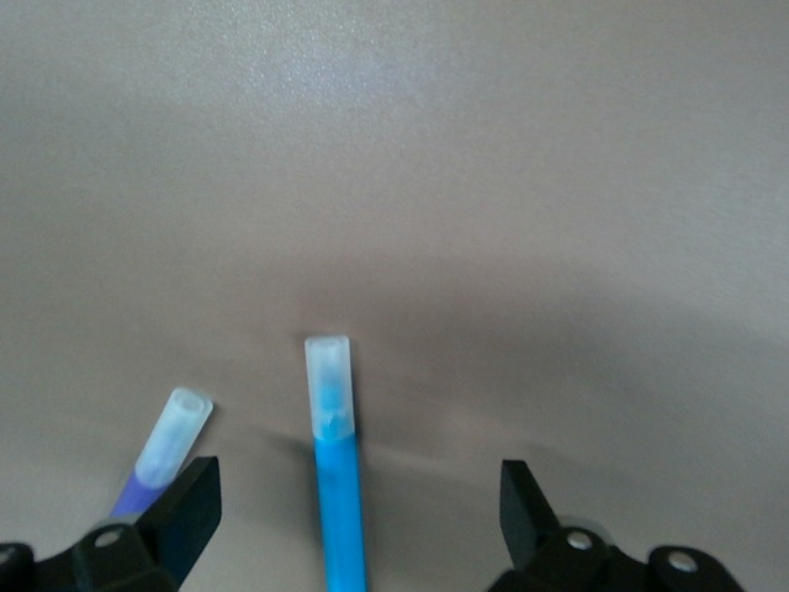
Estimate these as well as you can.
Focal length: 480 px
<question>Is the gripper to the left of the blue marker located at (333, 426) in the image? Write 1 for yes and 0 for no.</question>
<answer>0</answer>
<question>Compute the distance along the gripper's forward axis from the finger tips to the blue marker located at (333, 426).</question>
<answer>1.0 cm</answer>
